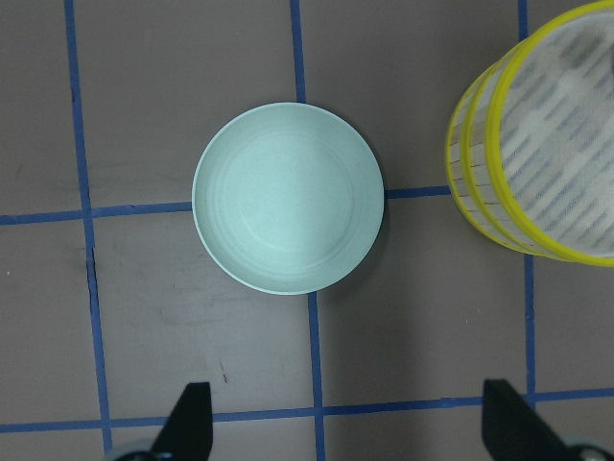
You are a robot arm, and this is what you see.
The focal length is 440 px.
Q: How much must you move, and which ways, to put your fingers on the pale green plate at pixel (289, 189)? Answer in a sentence.
A: That's 35 mm left, 69 mm up and 331 mm forward.
